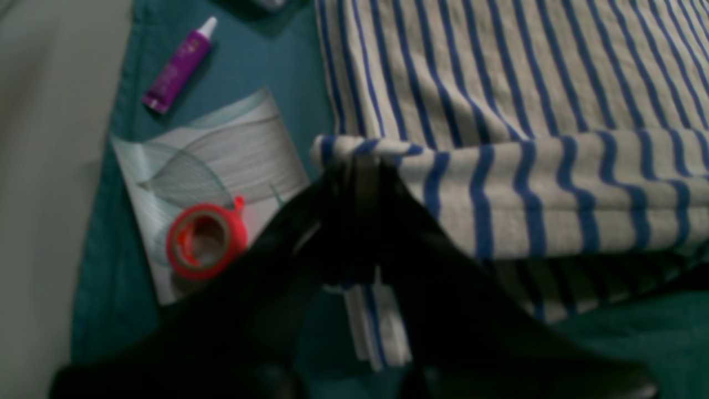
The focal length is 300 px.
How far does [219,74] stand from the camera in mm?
238

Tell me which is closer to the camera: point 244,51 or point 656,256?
point 656,256

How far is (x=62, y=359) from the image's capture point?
0.199 meters

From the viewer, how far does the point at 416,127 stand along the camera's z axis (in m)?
0.208

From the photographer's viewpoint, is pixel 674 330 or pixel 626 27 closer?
pixel 674 330

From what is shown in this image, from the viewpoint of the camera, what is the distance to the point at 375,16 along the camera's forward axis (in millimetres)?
233

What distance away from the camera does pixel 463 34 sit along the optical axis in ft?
0.738

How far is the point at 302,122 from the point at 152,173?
117mm

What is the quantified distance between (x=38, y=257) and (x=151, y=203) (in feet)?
0.337

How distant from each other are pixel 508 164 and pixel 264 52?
201 mm

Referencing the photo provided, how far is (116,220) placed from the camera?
216 millimetres

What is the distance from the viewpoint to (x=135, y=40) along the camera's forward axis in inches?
10.05

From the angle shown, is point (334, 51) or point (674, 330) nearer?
point (674, 330)

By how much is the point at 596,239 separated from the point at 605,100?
113 millimetres

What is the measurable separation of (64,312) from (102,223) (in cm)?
6.6

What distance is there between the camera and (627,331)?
164mm

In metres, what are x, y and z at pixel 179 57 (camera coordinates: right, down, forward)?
(-0.138, -0.110, 0.228)

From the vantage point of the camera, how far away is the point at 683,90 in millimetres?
197

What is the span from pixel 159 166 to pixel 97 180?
0.185 ft

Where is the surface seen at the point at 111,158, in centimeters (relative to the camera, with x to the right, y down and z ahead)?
(-19.3, -3.4, 23.0)

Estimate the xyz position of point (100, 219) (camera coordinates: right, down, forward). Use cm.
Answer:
(-19.0, 1.3, 21.8)
